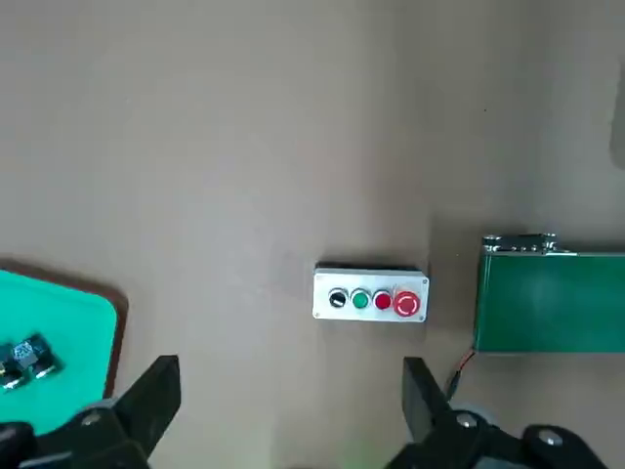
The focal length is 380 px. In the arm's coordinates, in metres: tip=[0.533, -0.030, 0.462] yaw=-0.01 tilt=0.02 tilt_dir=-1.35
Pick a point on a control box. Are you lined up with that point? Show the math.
Control box: pixel (389, 295)
Spot straight below the gripper: (312, 230)
Offset right in the image ≈ 0.113 m
Offset up in the image ≈ -0.089 m
Image right, in the arm's axes = (cos(yaw), sin(yaw)) = (cos(-0.01), sin(-0.01)) = (1.000, -0.010)
Image up, in the arm's axes = (-sin(yaw), cos(yaw)) = (0.010, 1.000)
Move = offset right · image right + offset up · image up = 0.113 · (1.000, -0.010) + (-0.089) · (0.010, 1.000) = (0.112, -0.090) m
New position = tip + move = (0.533, -0.030) + (0.112, -0.090) = (0.645, -0.120) m
Distance to move = √(0.112² + (-0.090)²) = 0.144 m
Lined up (within 0.02 m)? 0.144 ≥ 0.02, so no
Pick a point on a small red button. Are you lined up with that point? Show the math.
Small red button: pixel (406, 303)
Spot straight below the gripper: (312, 230)
Offset right in the image ≈ 0.136 m
Offset up in the image ≈ -0.098 m
Image right, in the arm's axes = (cos(yaw), sin(yaw)) = (cos(-0.01), sin(-0.01)) = (1.000, -0.010)
Image up, in the arm's axes = (-sin(yaw), cos(yaw)) = (0.010, 1.000)
Move = offset right · image right + offset up · image up = 0.136 · (1.000, -0.010) + (-0.098) · (0.010, 1.000) = (0.135, -0.099) m
New position = tip + move = (0.533, -0.030) + (0.135, -0.099) = (0.668, -0.129) m
Distance to move = √(0.135² + (-0.099)²) = 0.167 m
Lined up (within 0.02 m)? 0.167 ≥ 0.02, so no
